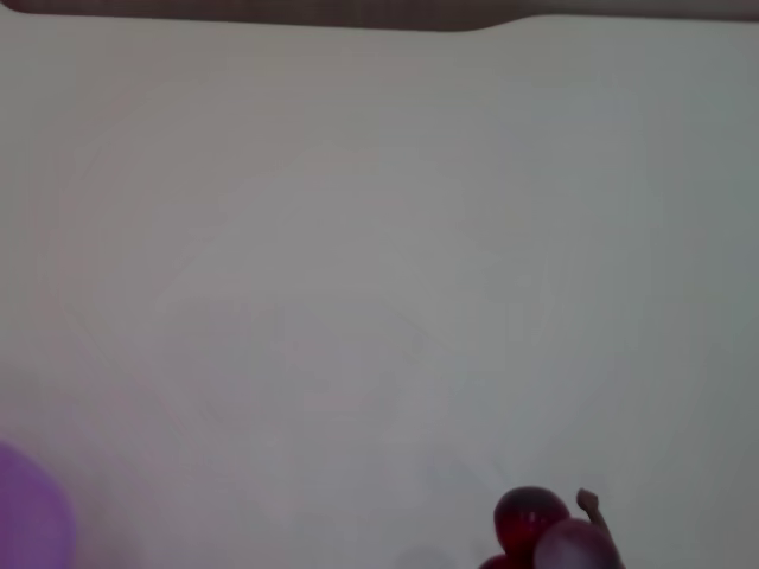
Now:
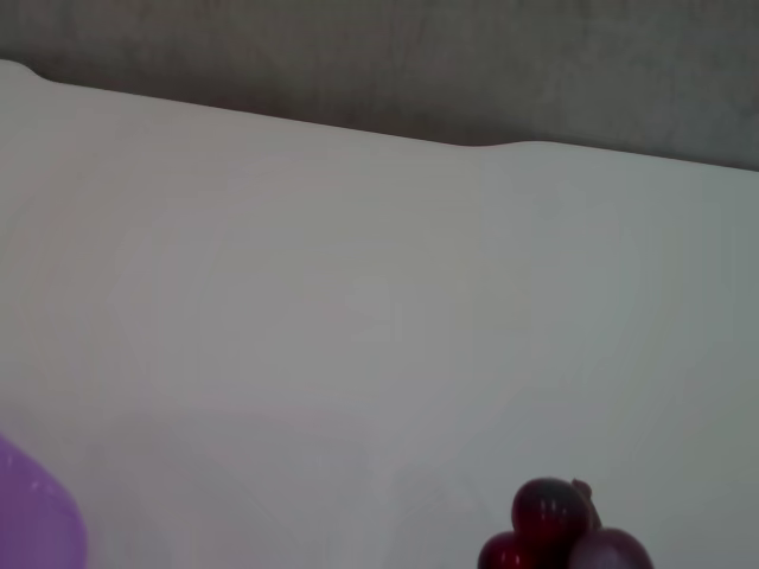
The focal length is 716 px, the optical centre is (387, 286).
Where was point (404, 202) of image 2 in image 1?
[400, 104]
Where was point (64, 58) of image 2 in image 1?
out of view
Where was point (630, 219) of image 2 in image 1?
[639, 94]
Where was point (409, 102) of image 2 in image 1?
out of view
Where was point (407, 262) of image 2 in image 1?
[405, 172]
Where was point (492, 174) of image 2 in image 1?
[491, 61]
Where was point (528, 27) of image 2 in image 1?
out of view
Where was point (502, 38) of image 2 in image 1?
out of view
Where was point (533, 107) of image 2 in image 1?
out of view
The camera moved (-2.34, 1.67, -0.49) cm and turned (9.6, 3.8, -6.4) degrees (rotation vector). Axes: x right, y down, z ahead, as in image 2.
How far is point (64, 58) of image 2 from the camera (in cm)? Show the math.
Same point in image 1: out of view, so can't triangulate
Estimated depth: about 57.6 cm
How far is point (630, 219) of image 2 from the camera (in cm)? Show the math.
Same point in image 1: (639, 94)
Lens distortion: small
Without the rotation = (639, 94) rotated by (-9.6, -3.8, 6.4) degrees = (593, 246)
Disparity in x = 593 - 630 = -37 px
Pixels from centre = 593 - 387 = 206 px
Depth = (focal length * move right - pixels from centre * move ahead) / disparity = (716 * (-2.34) - 206 * (-0.49)) / (-37) = (-1675.44 - (-100.94)) / (-37) = -1574.5 / (-37) = 42.6 cm
